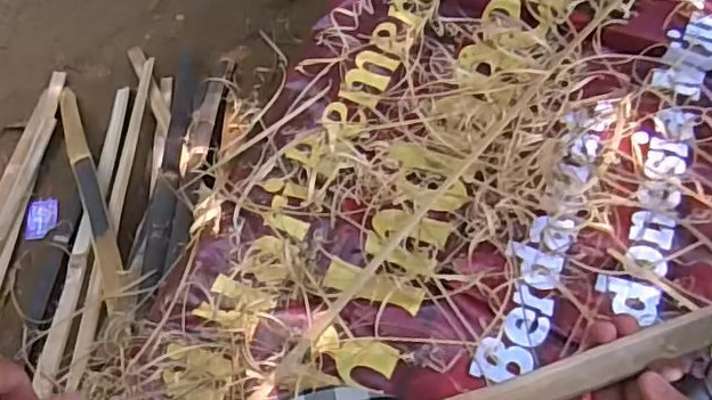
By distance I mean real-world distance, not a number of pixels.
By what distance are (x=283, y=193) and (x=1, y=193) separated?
715 millimetres

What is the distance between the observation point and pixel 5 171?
1179 mm

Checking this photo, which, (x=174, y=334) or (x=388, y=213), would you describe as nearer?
(x=174, y=334)

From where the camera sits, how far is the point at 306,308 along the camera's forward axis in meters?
0.663

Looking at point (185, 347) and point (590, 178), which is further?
point (590, 178)

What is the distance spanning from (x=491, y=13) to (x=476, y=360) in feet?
1.511

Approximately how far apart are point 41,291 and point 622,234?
92.0cm

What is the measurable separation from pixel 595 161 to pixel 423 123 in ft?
0.636

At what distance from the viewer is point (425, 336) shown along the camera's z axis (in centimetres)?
66.3

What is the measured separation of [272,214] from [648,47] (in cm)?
48.8

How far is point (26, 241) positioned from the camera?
3.701 feet

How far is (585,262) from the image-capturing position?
0.726 meters

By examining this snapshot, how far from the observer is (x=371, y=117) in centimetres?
79.4

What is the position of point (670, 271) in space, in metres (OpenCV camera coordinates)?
(0.312, 0.072, 0.703)

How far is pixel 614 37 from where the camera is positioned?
83.9 cm

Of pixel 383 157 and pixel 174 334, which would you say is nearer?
pixel 174 334

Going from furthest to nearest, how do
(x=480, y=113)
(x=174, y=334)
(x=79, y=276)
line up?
(x=79, y=276)
(x=480, y=113)
(x=174, y=334)

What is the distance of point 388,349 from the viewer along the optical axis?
2.123ft

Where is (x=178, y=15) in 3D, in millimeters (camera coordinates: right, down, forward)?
(-411, -428, 1434)

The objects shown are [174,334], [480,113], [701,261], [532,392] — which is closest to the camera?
[532,392]

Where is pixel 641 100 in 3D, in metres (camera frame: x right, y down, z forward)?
(0.339, -0.121, 0.829)

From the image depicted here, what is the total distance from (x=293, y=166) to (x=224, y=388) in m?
0.260

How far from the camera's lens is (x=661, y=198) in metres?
0.760
